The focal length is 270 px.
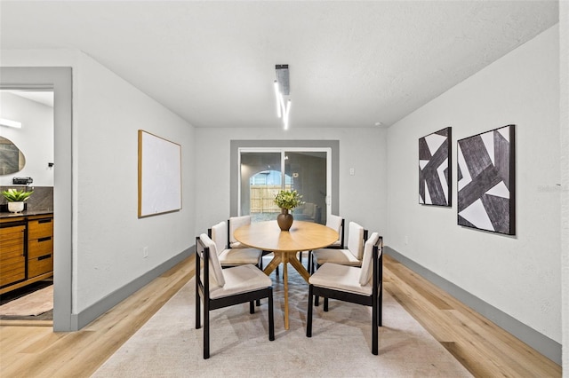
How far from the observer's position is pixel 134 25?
6.36 ft

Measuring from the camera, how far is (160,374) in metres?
1.79

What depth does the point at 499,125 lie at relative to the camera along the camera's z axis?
94.8 inches

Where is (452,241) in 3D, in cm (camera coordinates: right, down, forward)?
(192, 61, 305)

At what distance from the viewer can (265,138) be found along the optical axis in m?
5.13

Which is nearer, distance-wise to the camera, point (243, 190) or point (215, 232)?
point (215, 232)

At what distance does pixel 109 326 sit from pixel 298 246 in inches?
71.6

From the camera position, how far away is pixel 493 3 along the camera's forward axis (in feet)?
5.56

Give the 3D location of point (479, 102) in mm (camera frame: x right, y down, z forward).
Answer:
(1932, -858, 2643)

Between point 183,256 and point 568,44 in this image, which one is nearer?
point 568,44

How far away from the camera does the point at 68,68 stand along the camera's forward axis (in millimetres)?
2316

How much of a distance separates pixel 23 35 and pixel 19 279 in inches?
101

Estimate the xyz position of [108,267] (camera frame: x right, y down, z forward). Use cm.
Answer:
(-176, 78, 266)

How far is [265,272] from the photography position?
2570 millimetres

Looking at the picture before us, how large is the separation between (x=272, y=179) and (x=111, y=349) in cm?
365

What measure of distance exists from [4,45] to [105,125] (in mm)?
917

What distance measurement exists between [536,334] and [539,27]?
2.30 m

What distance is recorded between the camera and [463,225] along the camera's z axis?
2840mm

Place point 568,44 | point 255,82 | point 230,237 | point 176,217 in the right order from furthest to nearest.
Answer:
point 176,217 > point 230,237 > point 255,82 > point 568,44

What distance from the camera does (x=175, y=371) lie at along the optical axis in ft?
5.98

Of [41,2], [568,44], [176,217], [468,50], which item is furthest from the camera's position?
[176,217]

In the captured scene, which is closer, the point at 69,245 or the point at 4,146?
the point at 69,245

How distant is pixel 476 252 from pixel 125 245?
3690 millimetres
